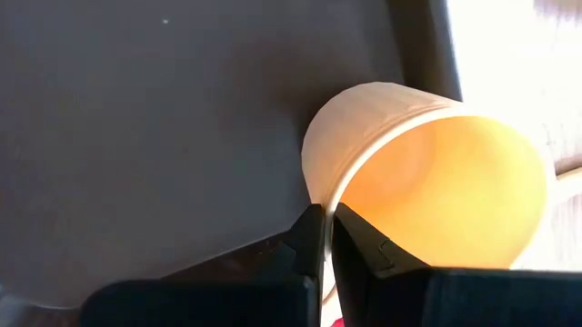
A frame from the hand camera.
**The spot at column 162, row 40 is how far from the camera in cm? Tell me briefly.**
Roughly 16.1 cm from the viewpoint.

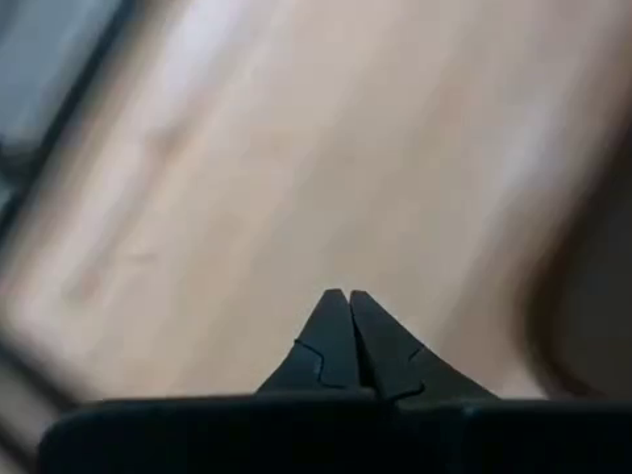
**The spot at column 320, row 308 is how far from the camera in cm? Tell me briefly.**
Roughly 9.3 cm from the viewpoint.

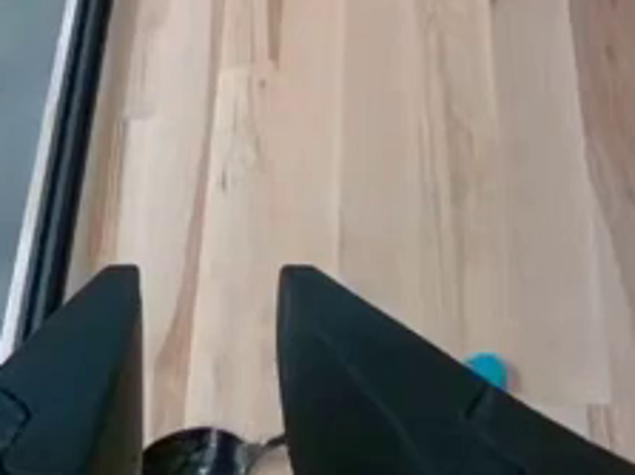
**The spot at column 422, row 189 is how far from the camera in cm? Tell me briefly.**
Roughly 54.9 cm from the viewpoint.

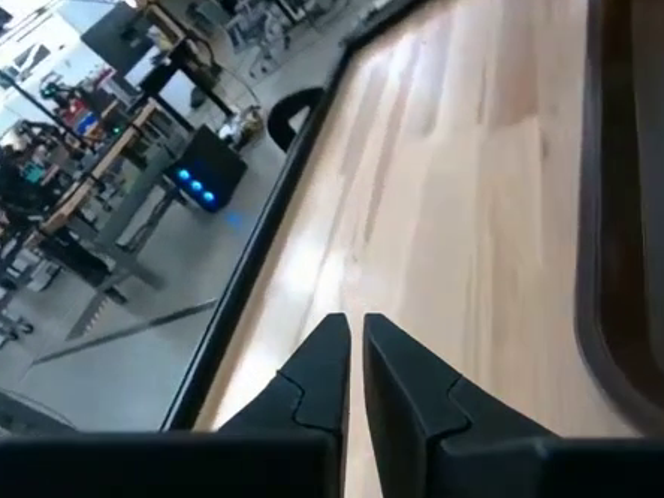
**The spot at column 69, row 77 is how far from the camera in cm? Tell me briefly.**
Roughly 426.7 cm from the viewpoint.

